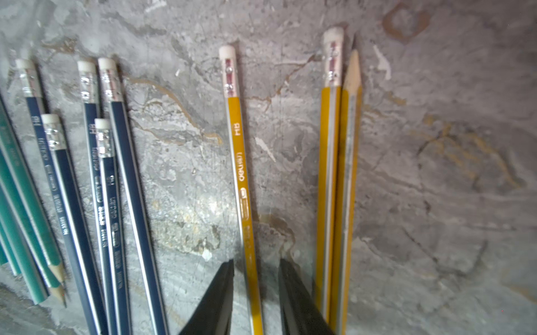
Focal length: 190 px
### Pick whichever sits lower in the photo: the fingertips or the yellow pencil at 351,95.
The fingertips.

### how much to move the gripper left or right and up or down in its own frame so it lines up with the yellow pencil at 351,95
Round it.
Right by 4 centimeters, up by 8 centimeters.

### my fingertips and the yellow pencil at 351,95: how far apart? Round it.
9 centimeters.

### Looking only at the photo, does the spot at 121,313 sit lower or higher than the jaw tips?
Lower.

